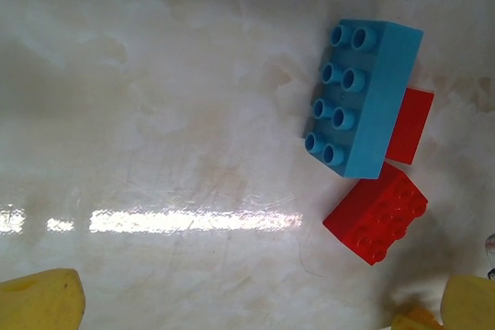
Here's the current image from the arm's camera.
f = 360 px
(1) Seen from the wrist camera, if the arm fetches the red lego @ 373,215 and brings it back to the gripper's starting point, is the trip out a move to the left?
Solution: no
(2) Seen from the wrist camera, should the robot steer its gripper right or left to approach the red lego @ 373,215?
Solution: right
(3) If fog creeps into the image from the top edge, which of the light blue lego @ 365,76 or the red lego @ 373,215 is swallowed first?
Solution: the light blue lego
